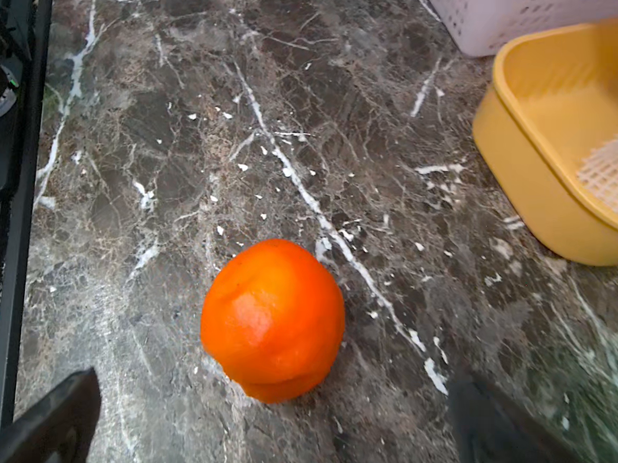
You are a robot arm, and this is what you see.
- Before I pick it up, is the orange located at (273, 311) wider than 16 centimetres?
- no
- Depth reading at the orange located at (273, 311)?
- approximately 16.7 centimetres
